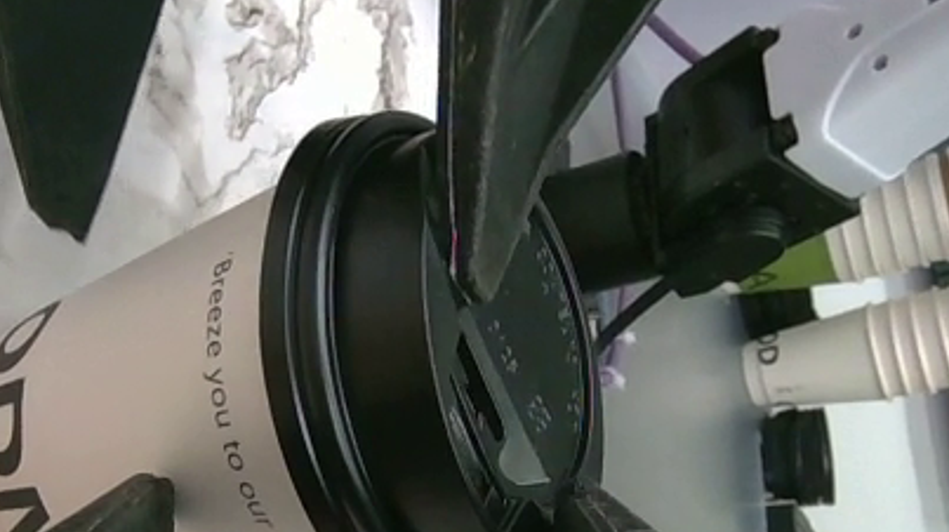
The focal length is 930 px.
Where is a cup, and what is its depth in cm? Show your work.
Location: (917, 344)
Edge pixels: (855, 308), (869, 399)
Span in pixels = √((869 - 855)² + (399 - 308)²) = 92 px
True span ≈ 7.9 cm
Distance from the camera = focal length · true span / span in pixels = 930 · 7.9 / 92 = 79.9 cm
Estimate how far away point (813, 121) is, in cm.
34.4
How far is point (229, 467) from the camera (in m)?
0.138
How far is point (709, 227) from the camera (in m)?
0.384
